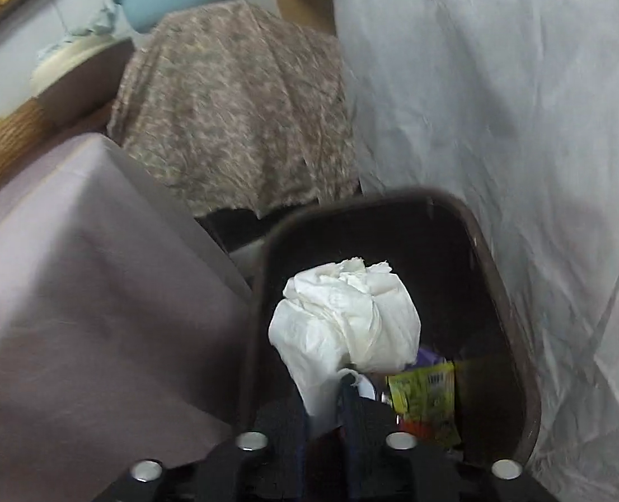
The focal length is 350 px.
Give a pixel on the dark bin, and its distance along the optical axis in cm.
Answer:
(525, 374), 18.0 cm

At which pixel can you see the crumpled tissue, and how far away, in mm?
(346, 318), 125 mm

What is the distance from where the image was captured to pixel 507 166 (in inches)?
10.30

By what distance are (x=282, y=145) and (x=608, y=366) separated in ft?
2.556

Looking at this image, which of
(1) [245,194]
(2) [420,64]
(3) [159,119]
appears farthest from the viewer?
(1) [245,194]

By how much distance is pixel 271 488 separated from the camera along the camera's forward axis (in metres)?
0.062

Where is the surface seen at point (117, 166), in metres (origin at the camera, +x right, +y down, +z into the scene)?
(-0.164, -0.076, 0.257)

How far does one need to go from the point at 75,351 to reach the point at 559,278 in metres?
0.317

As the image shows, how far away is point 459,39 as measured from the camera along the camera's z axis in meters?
0.257

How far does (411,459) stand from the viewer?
69 mm

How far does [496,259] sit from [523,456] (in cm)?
21.1

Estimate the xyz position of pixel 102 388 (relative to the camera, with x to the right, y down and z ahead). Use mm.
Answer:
(-106, 66, 141)

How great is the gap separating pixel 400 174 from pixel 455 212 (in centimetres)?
22.5

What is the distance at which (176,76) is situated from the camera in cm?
64.4

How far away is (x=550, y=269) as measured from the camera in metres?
0.221

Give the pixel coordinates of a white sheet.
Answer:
[575,150]

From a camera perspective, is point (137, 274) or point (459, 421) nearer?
point (137, 274)

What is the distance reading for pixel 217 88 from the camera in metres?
0.685

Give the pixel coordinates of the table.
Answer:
[43,330]

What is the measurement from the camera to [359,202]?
1.177 ft

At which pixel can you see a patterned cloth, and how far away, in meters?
[240, 105], 0.713 meters

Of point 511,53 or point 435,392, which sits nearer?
point 511,53
